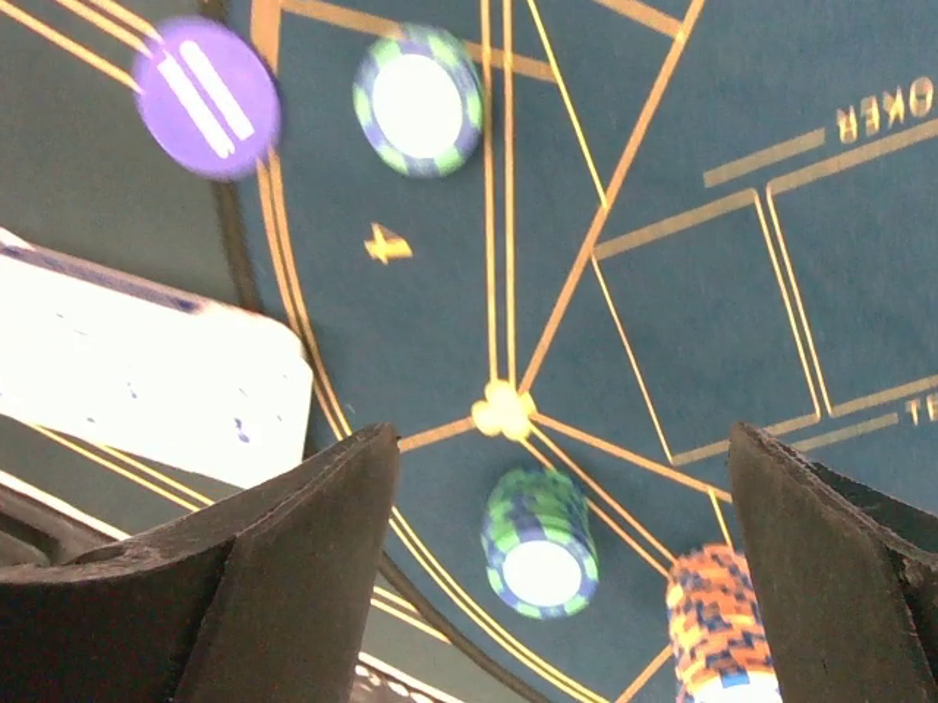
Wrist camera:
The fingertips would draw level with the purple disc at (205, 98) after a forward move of 12.5 centimetres.
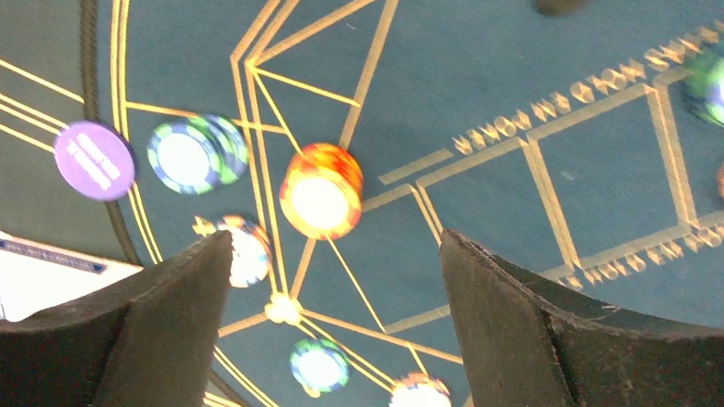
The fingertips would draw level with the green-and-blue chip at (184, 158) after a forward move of 8.1 centimetres.
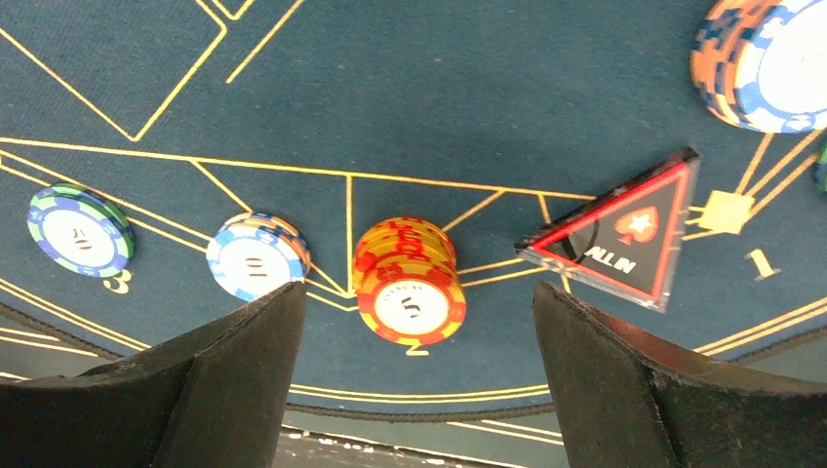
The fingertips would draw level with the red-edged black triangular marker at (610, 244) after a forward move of 2.6 centimetres.
